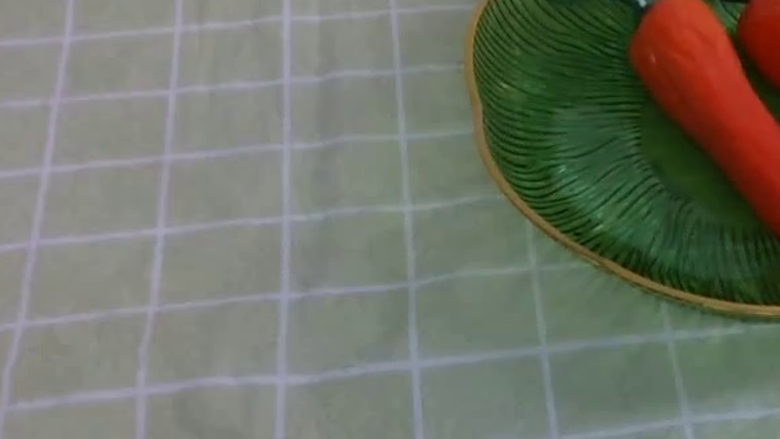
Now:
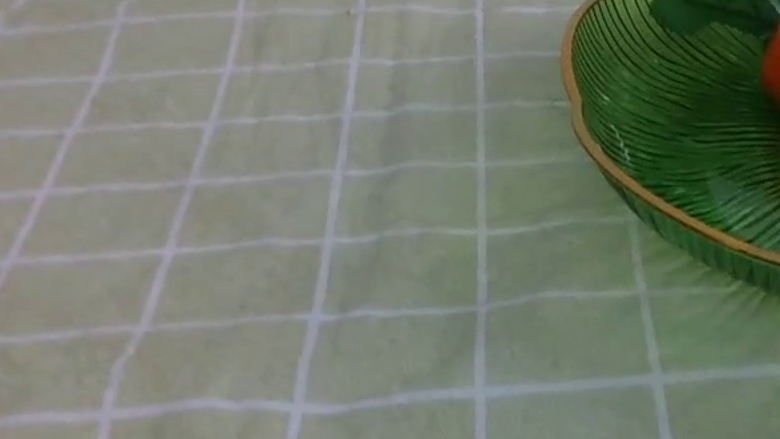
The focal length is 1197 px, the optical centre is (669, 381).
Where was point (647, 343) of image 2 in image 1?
[537, 318]
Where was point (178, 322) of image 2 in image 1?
[179, 302]
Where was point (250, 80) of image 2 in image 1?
[197, 41]
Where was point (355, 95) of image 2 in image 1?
[290, 58]
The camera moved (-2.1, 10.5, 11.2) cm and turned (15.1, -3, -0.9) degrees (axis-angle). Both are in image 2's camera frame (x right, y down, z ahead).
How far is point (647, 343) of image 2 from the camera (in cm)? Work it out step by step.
Match in image 1: (537, 318)
Lens distortion: small
With the camera's turn undone = (537, 318) rotated by (-15.1, 3, 0.9) degrees = (597, 635)
Parallax in y = 635 - 343 = 292 px
Pixels from centre = 635 - 381 = 254 px
Depth = (focal length * move down - pixels from centre * move ahead) / parallax = (1197 * 10.5 - 254 * 11.2) / 292 = (12568.5 - 2844.8) / 292 = 9723.7 / 292 = 33.3 cm
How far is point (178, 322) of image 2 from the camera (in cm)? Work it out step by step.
Match in image 1: (179, 302)
Lens distortion: small
With the camera's turn undone = (179, 302) rotated by (-15.1, 3, 0.9) degrees = (242, 612)
Parallax in y = 612 - 322 = 290 px
Pixels from centre = 612 - 381 = 231 px
Depth = (focal length * move down - pixels from centre * move ahead) / parallax = (1197 * 10.5 - 231 * 11.2) / 290 = (12568.5 - 2587.2) / 290 = 9981.3 / 290 = 34.4 cm
